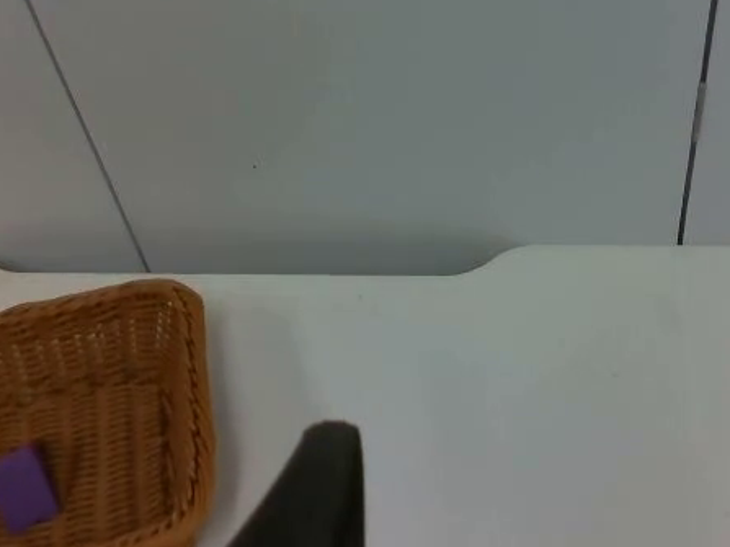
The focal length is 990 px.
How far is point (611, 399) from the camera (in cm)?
62.7
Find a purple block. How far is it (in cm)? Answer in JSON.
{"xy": [22, 485], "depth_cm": 58.7}
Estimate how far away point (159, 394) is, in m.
0.656
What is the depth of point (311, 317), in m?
0.704
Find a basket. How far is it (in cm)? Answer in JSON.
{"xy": [133, 343], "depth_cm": 65.5}
